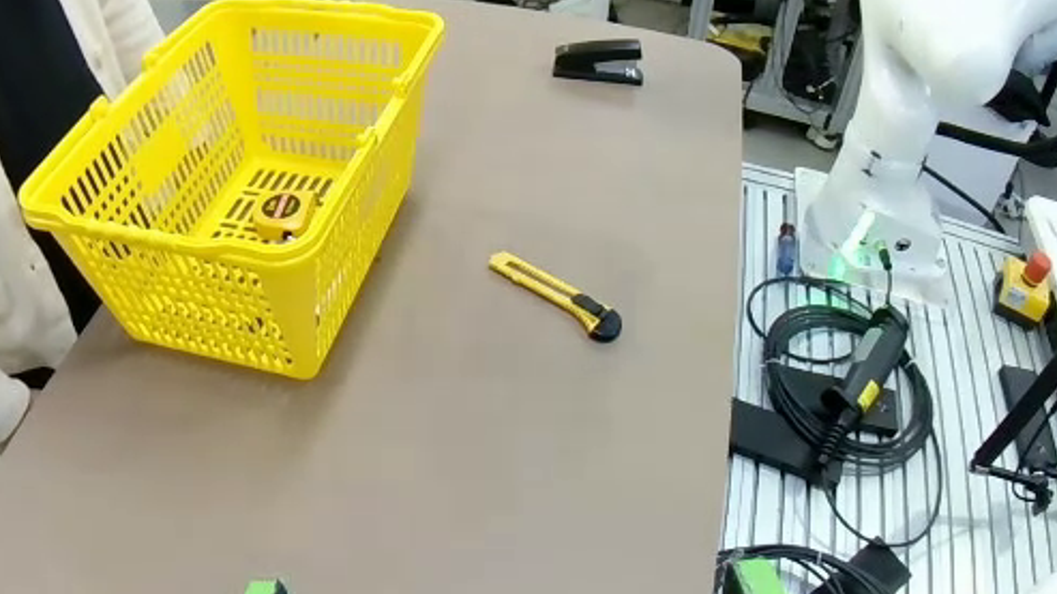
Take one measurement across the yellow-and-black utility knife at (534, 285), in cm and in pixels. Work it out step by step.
Actual span: about 14.3 cm
Edge pixels: (489, 260), (618, 332)
Apparent span = sqrt((618 - 489)^2 + (332 - 260)^2) = 148 px
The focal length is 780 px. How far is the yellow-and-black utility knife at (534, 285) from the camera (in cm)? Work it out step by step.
Distance from the camera = focal length * actual span / apparent span = 780 * 14.3 / 148 = 75.4 cm
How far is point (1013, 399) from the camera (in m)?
0.821
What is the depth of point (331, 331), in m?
0.644
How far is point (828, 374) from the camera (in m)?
0.859
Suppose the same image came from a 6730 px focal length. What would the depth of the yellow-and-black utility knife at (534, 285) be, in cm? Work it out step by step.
Distance from the camera = focal length * actual span / apparent span = 6730 * 14.3 / 148 = 650.3 cm
